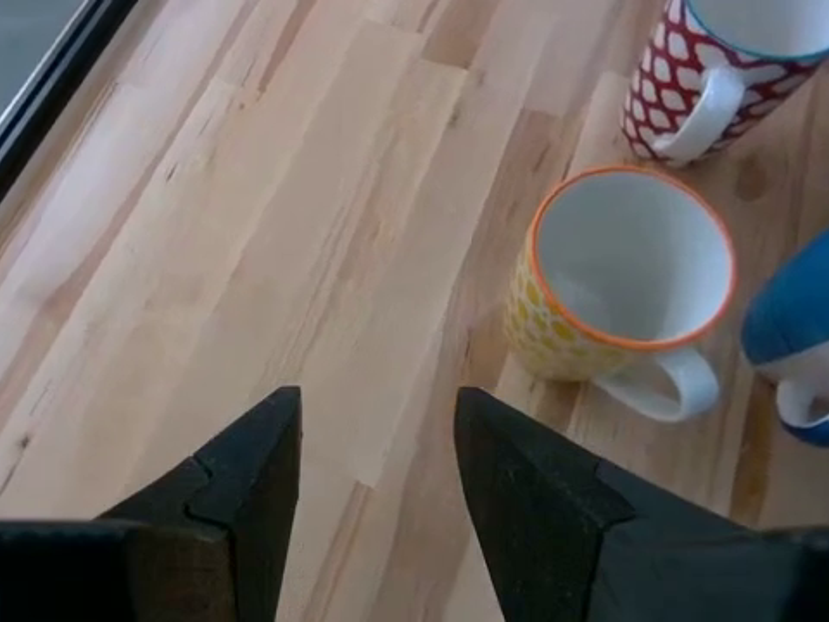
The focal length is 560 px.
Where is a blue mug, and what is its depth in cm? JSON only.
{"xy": [812, 334], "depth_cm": 25.9}
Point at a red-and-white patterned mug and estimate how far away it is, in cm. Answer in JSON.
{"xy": [736, 50], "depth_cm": 26.4}
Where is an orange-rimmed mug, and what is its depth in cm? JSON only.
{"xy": [620, 291], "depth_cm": 31.0}
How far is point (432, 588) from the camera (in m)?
0.293
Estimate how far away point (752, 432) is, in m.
0.306
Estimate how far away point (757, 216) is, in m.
0.349
